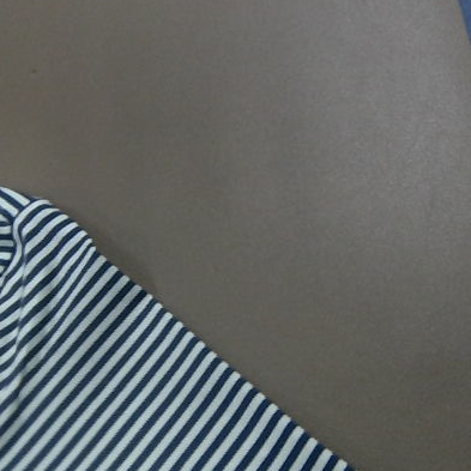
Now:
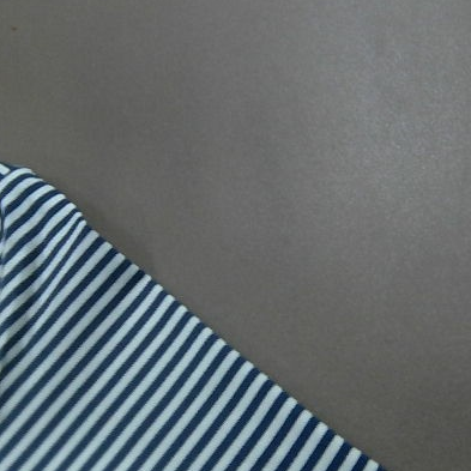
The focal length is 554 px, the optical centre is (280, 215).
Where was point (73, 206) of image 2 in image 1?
[85, 233]
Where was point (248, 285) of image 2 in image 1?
[237, 303]
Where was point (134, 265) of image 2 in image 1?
[137, 285]
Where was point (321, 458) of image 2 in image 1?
[298, 457]
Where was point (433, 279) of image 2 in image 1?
[401, 297]
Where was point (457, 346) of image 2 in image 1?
[421, 358]
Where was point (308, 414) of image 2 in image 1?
[287, 418]
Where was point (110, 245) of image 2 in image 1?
[117, 267]
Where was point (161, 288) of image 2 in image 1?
[161, 305]
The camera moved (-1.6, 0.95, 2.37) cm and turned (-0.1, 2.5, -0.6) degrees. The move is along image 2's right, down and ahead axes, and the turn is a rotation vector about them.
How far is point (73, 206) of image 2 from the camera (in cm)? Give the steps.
Match in image 1: (85, 233)
Lens distortion: small
Without the rotation = (85, 233) rotated by (0.1, -2.5, 0.6) degrees = (57, 230)
Disparity in y = 230 − 206 = 24 px
Pixels from centre = 230 − 215 = 15 px
Depth = (focal length × move down − pixels from centre × move ahead) ÷ disparity = (554 × 0.95 − 15 × 2.37) ÷ 24 = (526.3 − 35.55) ÷ 24 = 490.75 ÷ 24 = 20.4 cm
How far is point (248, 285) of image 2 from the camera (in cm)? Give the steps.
Match in image 1: (237, 303)
Lens distortion: small
Without the rotation = (237, 303) rotated by (0.1, -2.5, 0.6) degrees = (212, 302)
Disparity in x = 212 − 248 = -36 px
Pixels from centre = 212 − 280 = -68 px
Depth = (focal length × move right − pixels from centre × move ahead) ÷ disparity = (554 × (-1.6) − (-68) × 2.37) ÷ (-36) = (-886.4 − (-161.16)) ÷ (-36) = -725.24 ÷ (-36) = 20.1 cm
